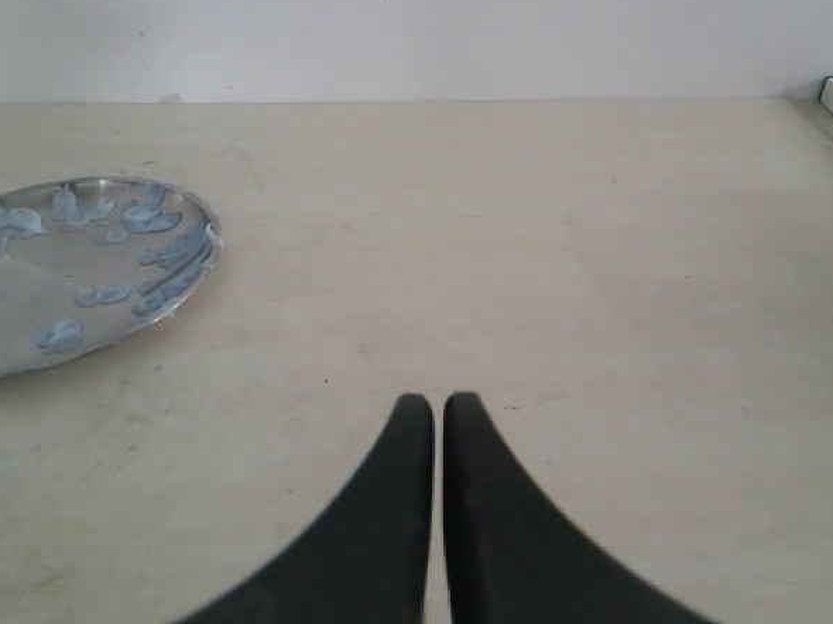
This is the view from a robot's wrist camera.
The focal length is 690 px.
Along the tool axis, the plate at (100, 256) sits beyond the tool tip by 0.326 m.
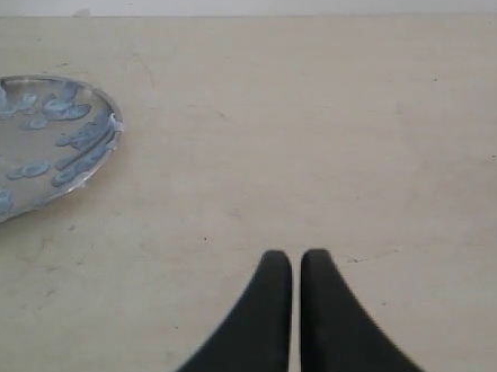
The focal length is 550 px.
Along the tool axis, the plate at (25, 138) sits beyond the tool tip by 0.328 m.
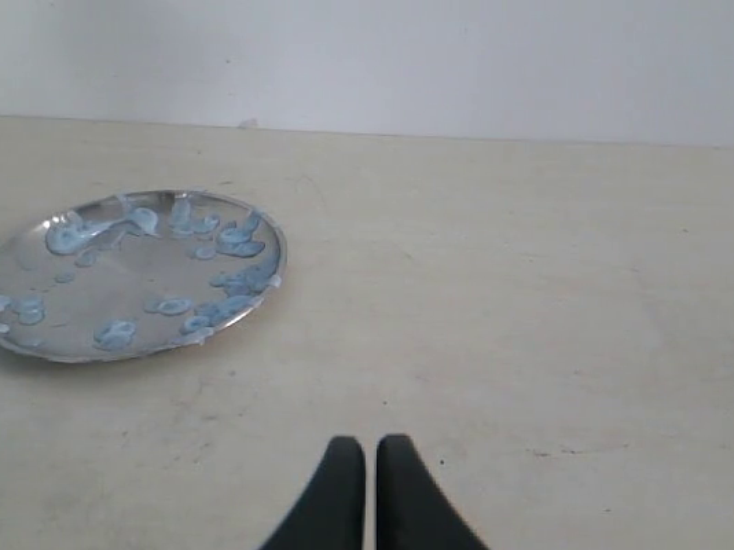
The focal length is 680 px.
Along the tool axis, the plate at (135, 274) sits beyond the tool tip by 0.346 m.
